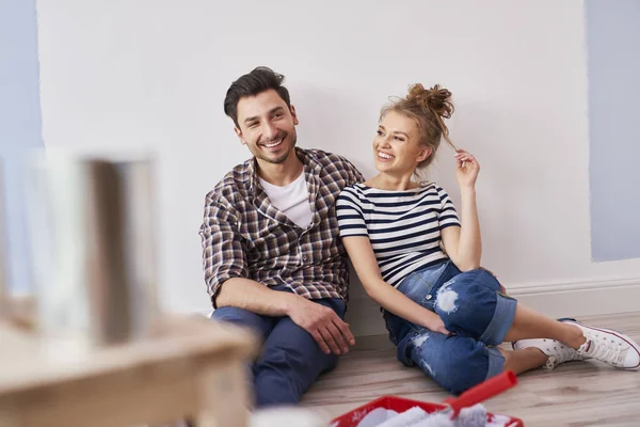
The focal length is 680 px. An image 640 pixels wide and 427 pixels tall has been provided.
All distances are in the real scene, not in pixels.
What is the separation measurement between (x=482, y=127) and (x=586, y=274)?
0.55m

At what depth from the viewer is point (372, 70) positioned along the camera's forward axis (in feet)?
6.05

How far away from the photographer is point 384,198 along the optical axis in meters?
1.65

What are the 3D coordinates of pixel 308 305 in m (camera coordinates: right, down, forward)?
(-0.02, 0.20, 1.48)

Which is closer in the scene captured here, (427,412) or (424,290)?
(427,412)

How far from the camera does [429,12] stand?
1870 millimetres

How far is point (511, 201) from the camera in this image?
6.41 feet

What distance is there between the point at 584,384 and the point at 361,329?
659 millimetres

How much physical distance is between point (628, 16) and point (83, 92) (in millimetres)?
1540

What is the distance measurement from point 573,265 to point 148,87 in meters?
1.31

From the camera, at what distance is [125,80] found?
1.71 metres

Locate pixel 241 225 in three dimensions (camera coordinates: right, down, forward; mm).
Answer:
(-186, 29, 1613)

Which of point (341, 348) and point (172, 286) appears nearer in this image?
point (341, 348)

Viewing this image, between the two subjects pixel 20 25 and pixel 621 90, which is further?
pixel 621 90

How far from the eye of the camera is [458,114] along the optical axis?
6.22 feet

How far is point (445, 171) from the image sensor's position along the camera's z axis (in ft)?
6.23

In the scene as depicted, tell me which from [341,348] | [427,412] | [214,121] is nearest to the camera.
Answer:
[427,412]

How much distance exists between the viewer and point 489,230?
1.94 m

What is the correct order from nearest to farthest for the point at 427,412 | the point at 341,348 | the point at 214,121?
the point at 427,412
the point at 341,348
the point at 214,121

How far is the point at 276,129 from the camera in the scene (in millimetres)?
1626

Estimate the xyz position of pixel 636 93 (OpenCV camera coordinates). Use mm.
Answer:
(935, -355, 2006)

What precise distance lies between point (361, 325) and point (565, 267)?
639mm

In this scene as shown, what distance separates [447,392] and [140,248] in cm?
106
